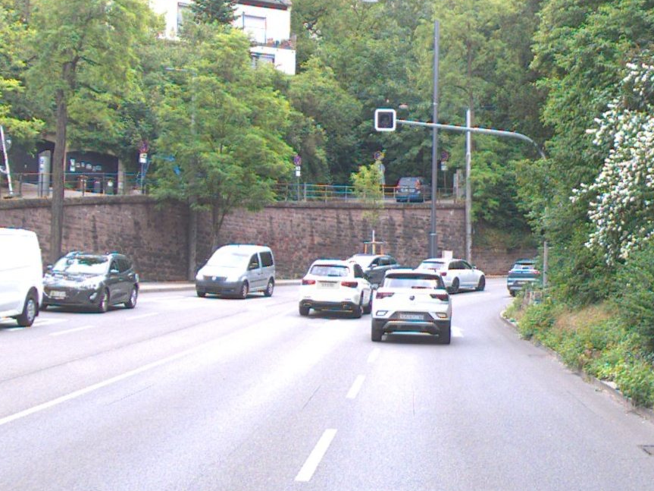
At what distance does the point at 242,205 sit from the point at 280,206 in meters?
2.92

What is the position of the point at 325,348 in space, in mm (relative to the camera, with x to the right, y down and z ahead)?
(-30, 1944, 24363)

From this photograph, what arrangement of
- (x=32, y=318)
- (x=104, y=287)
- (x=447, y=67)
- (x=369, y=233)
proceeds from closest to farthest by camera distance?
(x=32, y=318) → (x=104, y=287) → (x=369, y=233) → (x=447, y=67)

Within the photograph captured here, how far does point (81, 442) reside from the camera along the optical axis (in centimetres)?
1144

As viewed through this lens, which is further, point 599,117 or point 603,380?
point 599,117

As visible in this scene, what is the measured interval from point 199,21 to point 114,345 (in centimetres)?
5987

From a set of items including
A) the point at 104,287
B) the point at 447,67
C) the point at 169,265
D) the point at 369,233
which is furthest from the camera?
the point at 447,67

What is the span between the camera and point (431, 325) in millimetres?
25960

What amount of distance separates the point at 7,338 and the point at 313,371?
751 cm

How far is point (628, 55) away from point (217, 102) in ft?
124

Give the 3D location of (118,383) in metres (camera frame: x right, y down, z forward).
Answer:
(-2.75, 1.76, 16.68)

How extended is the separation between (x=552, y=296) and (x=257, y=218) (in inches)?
1137

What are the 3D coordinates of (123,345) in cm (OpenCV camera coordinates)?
(-375, 178, 2331)

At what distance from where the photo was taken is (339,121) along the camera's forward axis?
259 feet

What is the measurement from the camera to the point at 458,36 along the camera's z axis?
73.2m

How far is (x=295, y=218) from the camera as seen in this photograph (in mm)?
63853

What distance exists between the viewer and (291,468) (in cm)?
999

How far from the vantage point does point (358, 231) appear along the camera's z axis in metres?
67.1

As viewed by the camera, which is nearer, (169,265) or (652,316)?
(652,316)

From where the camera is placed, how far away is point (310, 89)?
77.7m

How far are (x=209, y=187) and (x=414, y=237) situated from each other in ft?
54.6

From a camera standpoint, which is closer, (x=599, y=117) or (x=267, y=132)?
(x=599, y=117)

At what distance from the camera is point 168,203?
5599 centimetres
